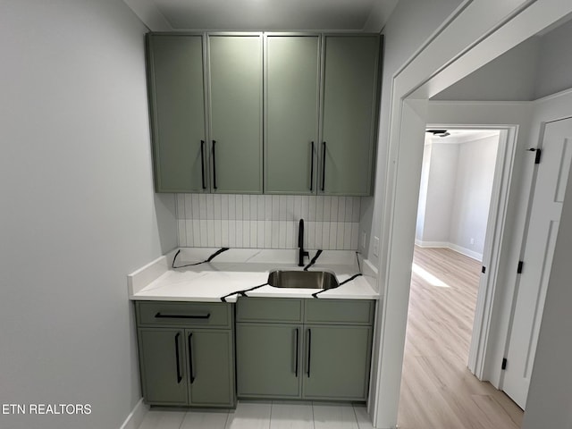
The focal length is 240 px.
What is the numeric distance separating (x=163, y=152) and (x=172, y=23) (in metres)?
0.93

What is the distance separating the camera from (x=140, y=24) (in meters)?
1.58

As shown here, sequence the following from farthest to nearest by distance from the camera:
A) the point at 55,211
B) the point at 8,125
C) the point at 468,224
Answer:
the point at 468,224
the point at 55,211
the point at 8,125

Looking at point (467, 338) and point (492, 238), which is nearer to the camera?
point (492, 238)

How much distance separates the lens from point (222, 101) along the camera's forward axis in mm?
1691

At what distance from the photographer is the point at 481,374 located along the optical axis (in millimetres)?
2053

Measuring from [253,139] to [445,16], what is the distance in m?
1.18

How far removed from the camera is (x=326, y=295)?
1594 millimetres

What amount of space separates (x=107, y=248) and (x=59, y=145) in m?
0.56

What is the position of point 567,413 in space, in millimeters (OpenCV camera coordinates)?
(607, 428, 527)

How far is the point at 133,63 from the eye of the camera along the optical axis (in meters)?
1.52

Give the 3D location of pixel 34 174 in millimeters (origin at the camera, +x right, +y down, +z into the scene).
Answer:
(-960, -152, 934)

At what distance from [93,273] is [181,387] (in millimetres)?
1017

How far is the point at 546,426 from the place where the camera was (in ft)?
1.87

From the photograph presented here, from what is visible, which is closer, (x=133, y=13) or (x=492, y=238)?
(x=133, y=13)

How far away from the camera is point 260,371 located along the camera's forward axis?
5.60 ft

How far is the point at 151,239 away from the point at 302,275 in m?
1.21

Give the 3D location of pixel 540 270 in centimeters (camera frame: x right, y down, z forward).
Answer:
(171, 38, 165)

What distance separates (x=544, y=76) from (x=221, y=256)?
8.86 feet

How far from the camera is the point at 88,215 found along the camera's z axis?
1.19 m

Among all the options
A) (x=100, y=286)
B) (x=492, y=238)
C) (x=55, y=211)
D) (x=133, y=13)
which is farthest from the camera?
(x=492, y=238)

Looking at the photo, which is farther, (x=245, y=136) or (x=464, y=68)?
(x=245, y=136)

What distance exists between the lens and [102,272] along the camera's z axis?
4.23ft
